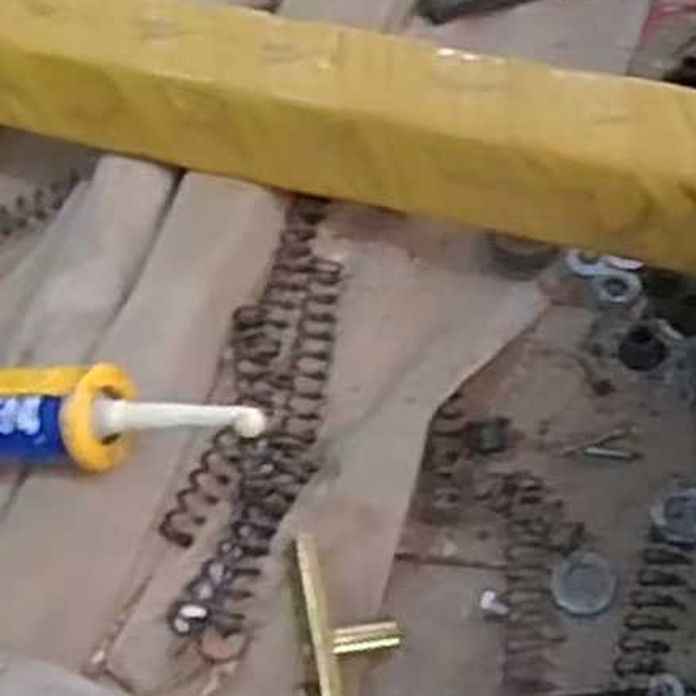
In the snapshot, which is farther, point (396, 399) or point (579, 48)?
point (579, 48)

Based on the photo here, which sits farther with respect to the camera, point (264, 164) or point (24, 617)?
point (264, 164)

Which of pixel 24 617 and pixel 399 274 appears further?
pixel 399 274

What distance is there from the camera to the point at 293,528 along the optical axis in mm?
694

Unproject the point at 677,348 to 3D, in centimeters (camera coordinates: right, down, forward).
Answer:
(20.5, 0.1, 75.4)

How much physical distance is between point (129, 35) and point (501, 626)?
0.413 m

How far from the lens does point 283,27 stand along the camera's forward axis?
0.738 m

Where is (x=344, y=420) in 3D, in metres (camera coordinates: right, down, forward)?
(-0.002, 0.043, 0.731)

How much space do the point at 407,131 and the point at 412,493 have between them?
8.06 inches

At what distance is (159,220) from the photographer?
0.777 meters

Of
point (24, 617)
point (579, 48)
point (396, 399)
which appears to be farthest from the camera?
point (579, 48)

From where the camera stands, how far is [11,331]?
791 millimetres

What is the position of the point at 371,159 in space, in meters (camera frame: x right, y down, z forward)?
(0.014, -0.110, 0.719)

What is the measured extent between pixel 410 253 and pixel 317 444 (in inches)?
5.88

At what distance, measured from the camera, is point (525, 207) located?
70.6 cm

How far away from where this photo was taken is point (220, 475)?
0.718 metres

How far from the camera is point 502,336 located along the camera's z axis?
0.759 metres

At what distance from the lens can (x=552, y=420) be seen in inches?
29.23

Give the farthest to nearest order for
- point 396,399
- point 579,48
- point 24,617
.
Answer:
point 579,48, point 396,399, point 24,617

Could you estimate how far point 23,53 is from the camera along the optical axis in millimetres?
767

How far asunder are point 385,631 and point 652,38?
0.496 m

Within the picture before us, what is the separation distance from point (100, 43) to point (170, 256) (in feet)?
0.445

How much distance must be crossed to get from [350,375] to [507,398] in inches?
3.85
